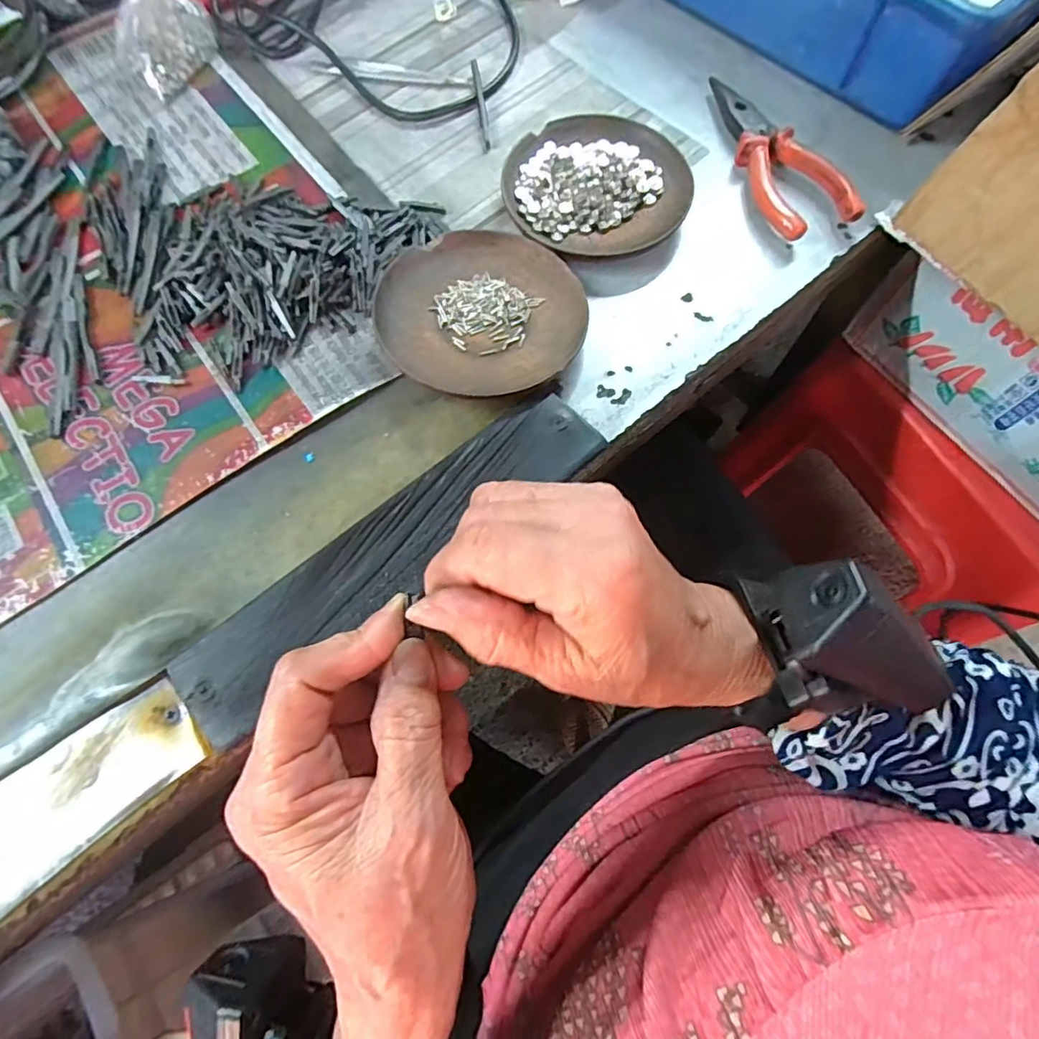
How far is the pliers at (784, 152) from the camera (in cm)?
35.1
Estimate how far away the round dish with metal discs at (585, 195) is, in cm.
34.5
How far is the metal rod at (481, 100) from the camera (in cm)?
38.1
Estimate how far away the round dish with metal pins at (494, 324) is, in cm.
30.6
